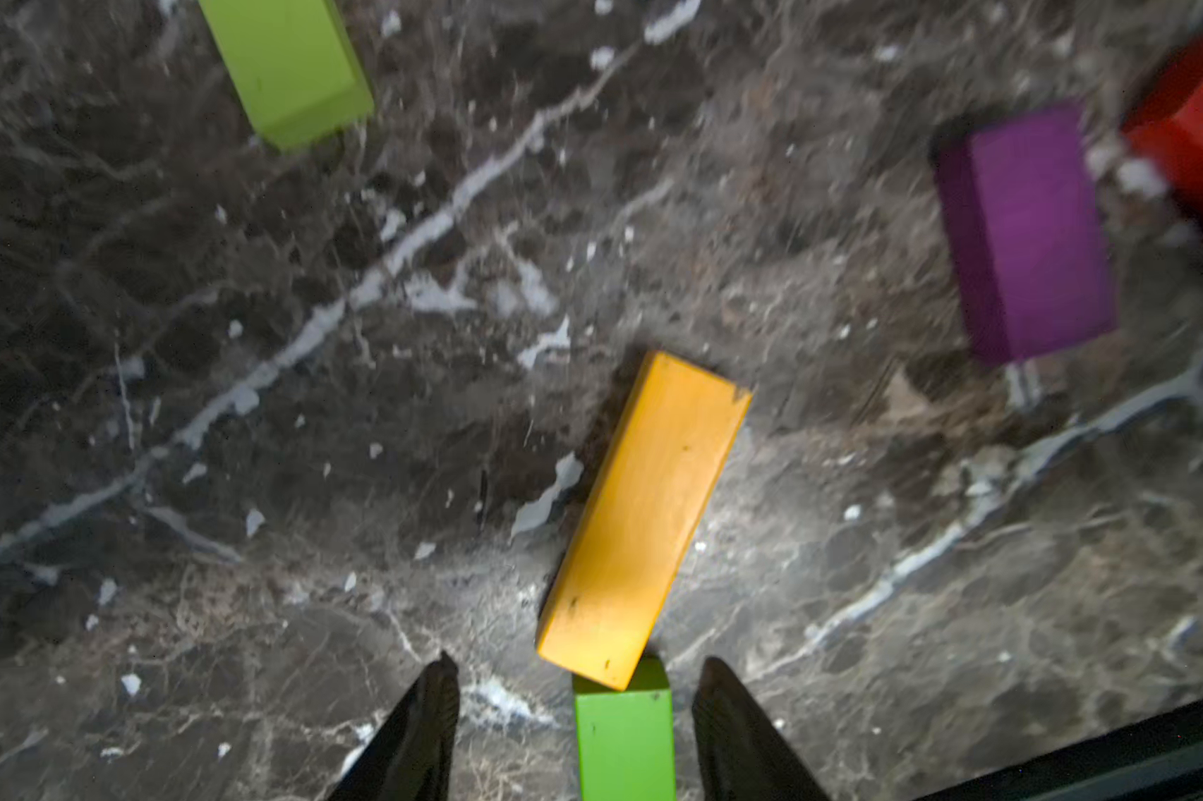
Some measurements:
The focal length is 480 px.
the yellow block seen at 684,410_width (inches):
1.2
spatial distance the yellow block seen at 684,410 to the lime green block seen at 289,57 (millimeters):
134
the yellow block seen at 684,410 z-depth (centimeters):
13.1
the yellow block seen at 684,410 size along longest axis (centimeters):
9.0
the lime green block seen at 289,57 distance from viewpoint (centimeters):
12.1
